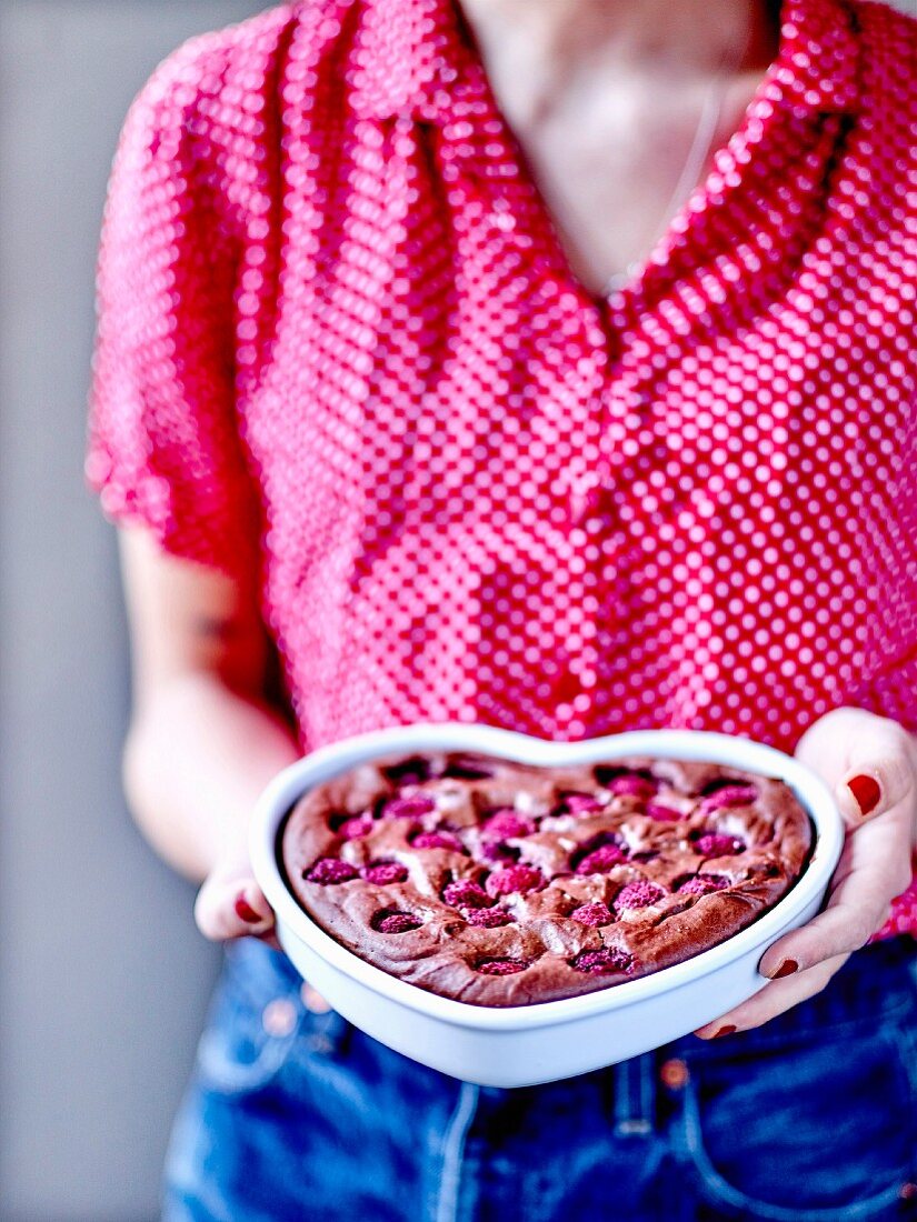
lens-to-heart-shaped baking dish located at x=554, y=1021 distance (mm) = 664
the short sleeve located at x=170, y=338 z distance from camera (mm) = 852
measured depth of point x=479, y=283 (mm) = 828
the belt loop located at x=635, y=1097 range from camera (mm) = 786
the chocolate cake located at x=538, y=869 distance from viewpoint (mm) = 773
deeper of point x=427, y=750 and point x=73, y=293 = point x=73, y=293
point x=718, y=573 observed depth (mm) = 810
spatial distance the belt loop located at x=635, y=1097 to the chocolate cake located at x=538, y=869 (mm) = 105
